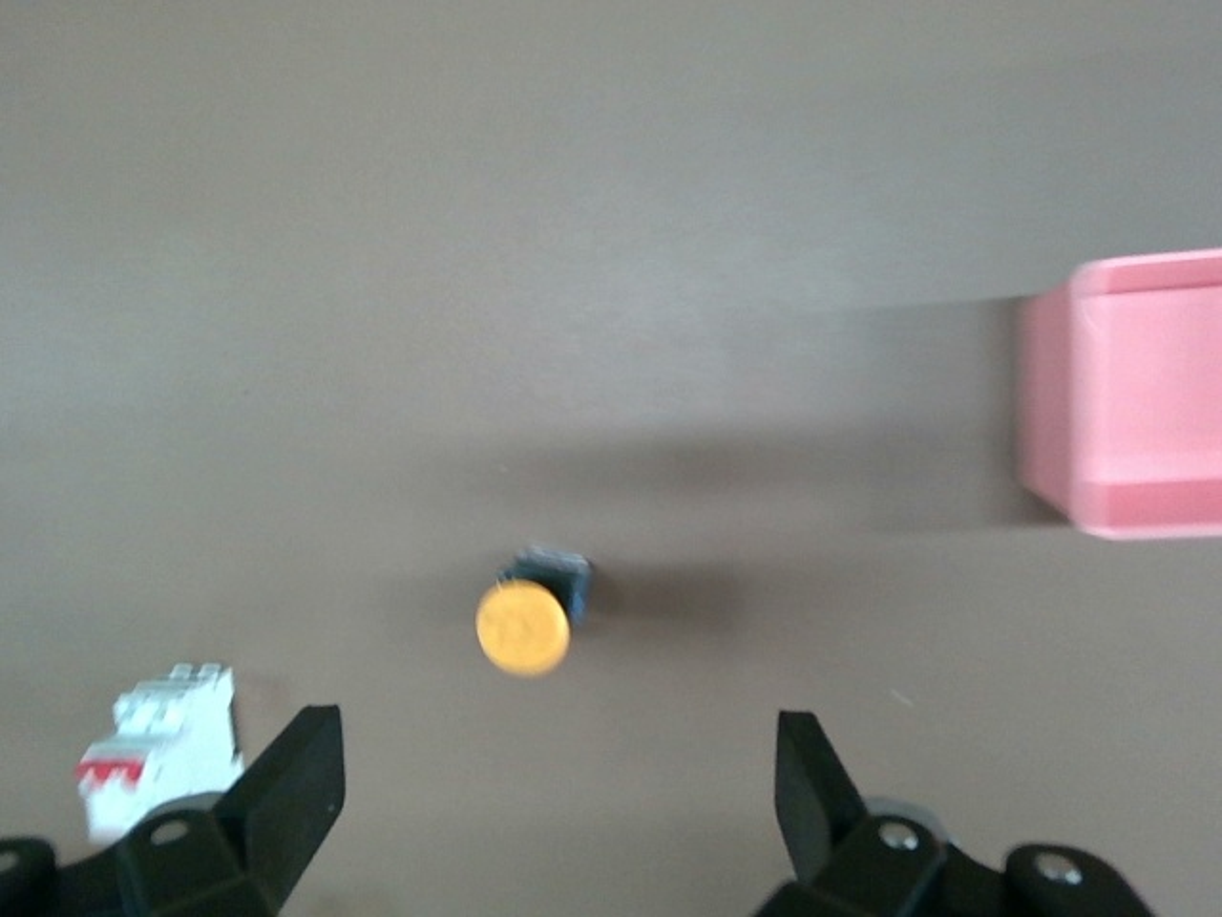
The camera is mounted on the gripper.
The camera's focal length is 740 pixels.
Judging by the image, how wide do you think the yellow button is? Give it in inches. Leave out the unit.
=> 1.5
What's the range from the camera to the yellow button? Give it in inches. Leave out the unit.
=> 12.1
From this vantage point, how far off is the pink bin? Give it in inches. Leave out the unit.
=> 13.8
